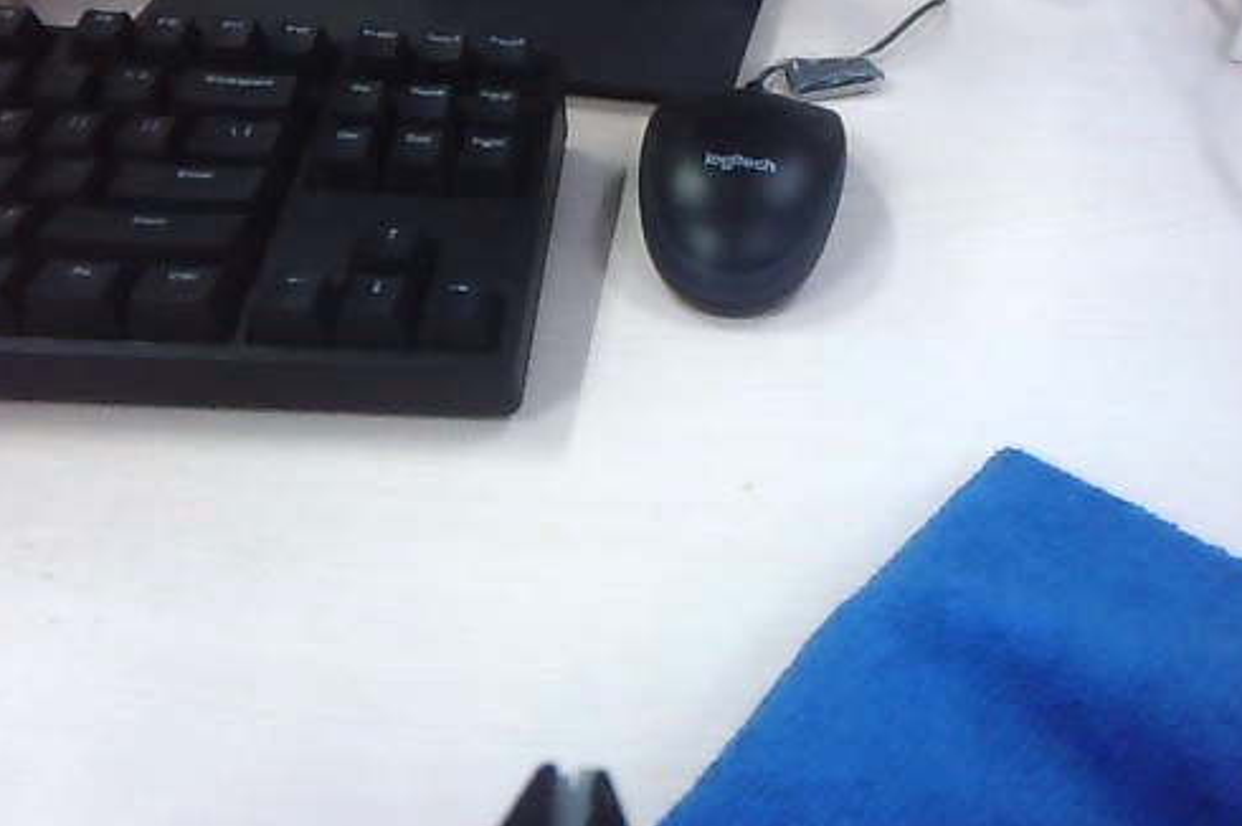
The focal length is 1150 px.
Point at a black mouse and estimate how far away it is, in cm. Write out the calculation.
Position in the image: (738, 196)
Endpoints: (641, 168), (831, 232)
Size in pixels = √((831 − 641)² + (232 − 168)²) = 200 px
Actual size ≈ 5.8 cm
Distance from the camera = focal length × actual size / size in pixels = 1150 × 5.8 / 200 = 33.4 cm
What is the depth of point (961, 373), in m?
0.312
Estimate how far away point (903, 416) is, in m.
0.298
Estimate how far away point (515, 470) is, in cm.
27.7
